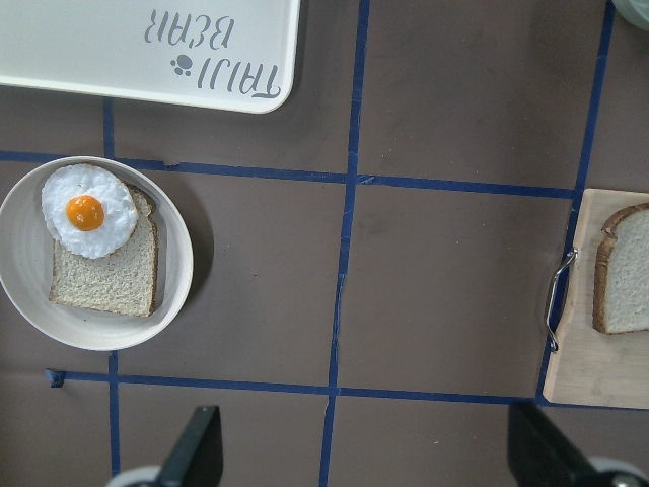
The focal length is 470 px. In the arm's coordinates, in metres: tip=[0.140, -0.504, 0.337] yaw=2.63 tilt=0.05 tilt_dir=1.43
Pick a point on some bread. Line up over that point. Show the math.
Bread: at (621, 301)
Where the gripper would land: (333, 248)
Gap right in the picture ≈ 0.296 m
Gap up in the picture ≈ -0.060 m
Picture right, in the arm's axes = (cos(yaw), sin(yaw)) = (cos(2.63), sin(2.63)) = (-0.872, 0.490)
Picture up, in the arm's axes = (-sin(yaw), cos(yaw)) = (-0.490, -0.872)
Move = gap right × picture right + gap up × picture up = 0.296 × (-0.872, 0.490) + (-0.060) × (-0.490, -0.872) = (-0.229, 0.197) m
New position = tip + move = (0.140, -0.504) + (-0.229, 0.197) = (-0.089, -0.307) m
Distance to move = √((-0.229)² + 0.197²) = 0.302 m
Lined up before the move (within 0.02 m)? 0.302 ≥ 0.02, so no
